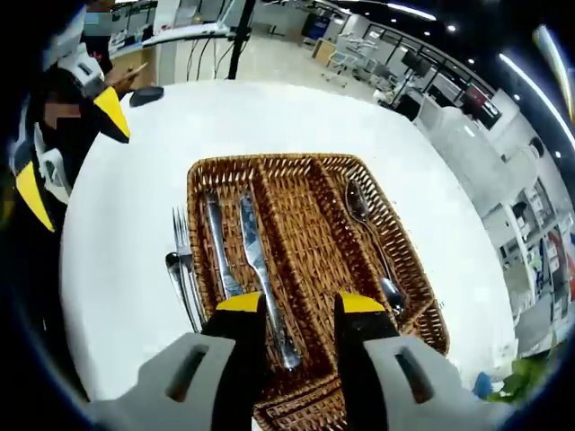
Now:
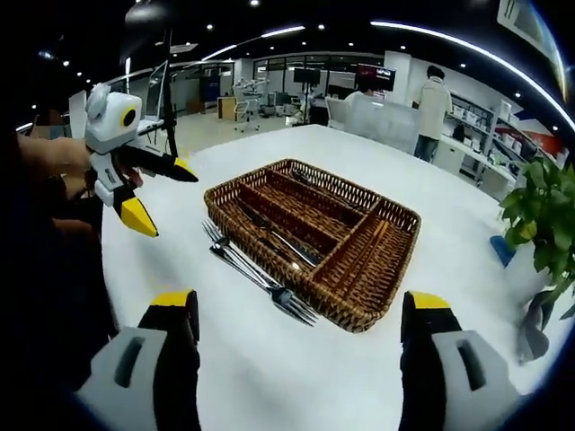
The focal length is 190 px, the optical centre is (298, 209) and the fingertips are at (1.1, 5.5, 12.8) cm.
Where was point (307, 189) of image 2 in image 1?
[349, 226]
